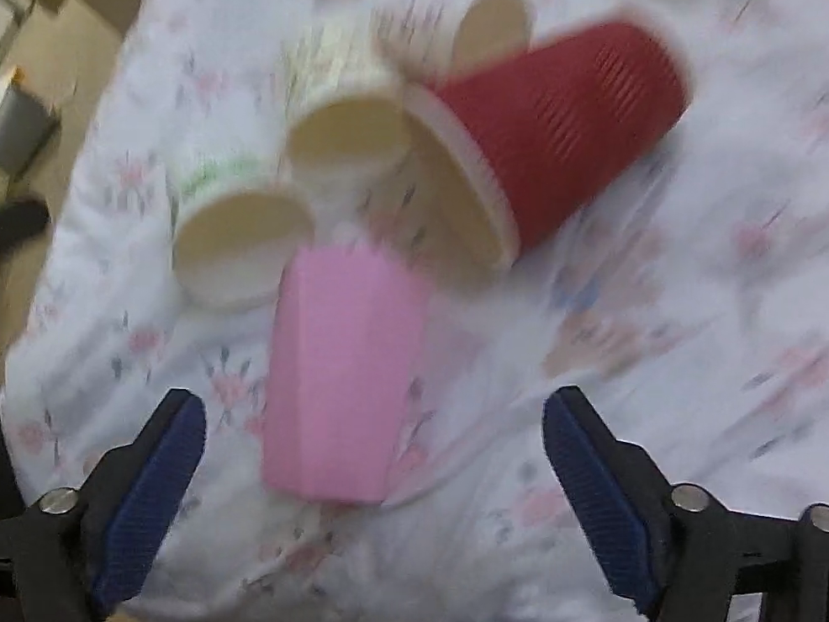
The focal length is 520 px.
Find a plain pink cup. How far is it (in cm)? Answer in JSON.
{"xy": [340, 372], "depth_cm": 18.9}
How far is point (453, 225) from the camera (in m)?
0.259
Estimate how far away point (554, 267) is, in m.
0.226
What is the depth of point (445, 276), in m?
0.249
